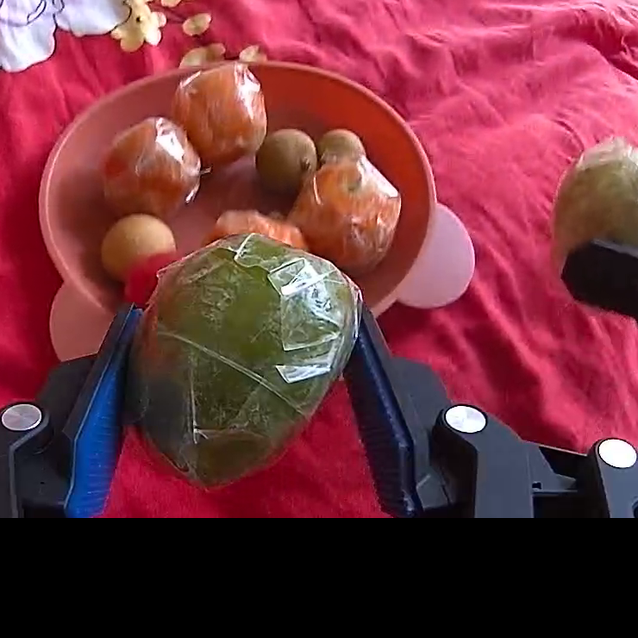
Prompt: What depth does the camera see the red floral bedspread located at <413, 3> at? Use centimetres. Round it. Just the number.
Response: 30

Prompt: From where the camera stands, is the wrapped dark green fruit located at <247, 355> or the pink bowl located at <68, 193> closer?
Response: wrapped dark green fruit

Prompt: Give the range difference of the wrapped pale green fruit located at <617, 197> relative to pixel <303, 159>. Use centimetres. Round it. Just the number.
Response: -8

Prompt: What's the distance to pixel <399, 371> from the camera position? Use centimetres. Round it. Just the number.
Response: 10

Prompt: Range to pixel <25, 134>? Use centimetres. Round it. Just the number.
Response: 20

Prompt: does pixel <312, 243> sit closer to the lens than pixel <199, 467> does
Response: Nope.

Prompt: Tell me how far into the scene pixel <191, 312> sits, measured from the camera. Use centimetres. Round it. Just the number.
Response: 9

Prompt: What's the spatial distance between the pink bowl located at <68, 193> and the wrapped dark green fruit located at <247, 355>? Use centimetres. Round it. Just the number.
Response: 13

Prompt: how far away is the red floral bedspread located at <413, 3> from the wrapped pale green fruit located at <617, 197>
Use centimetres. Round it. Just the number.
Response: 22

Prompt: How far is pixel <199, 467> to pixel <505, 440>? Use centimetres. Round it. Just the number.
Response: 5

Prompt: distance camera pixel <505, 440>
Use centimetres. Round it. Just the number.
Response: 8

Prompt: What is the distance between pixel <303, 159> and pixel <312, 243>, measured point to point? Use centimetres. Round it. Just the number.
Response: 4

